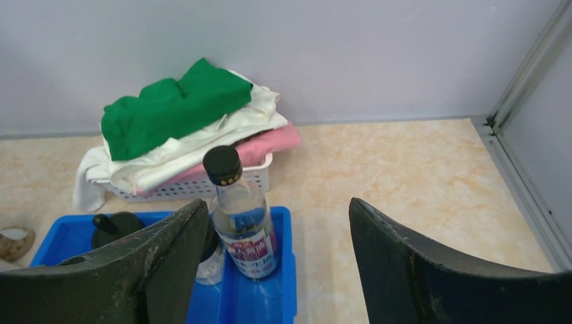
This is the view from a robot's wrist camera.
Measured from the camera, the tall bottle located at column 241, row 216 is 11.6 in away.
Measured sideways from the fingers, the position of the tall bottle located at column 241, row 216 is 1.6 in left.
